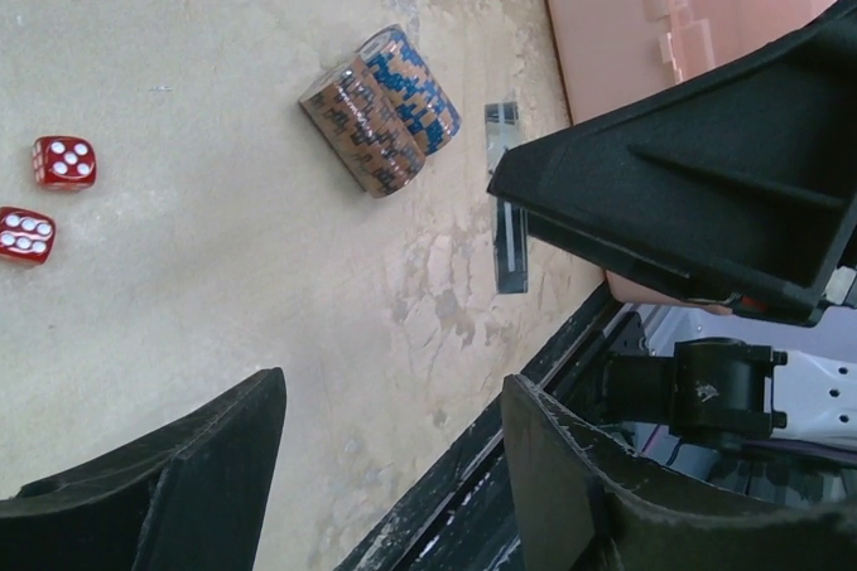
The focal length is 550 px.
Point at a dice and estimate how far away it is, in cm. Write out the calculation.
Pixel: (65, 158)
Opposite edges: (65, 136), (65, 189)
Size in pixels = 189 - 136 = 53 px
True size ≈ 2.0 cm
Depth = focal length * true size / size in pixels = 550 * 2.0 / 53 = 20.8 cm
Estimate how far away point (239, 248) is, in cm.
26.9
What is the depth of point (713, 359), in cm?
43.7
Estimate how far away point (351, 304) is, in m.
0.320
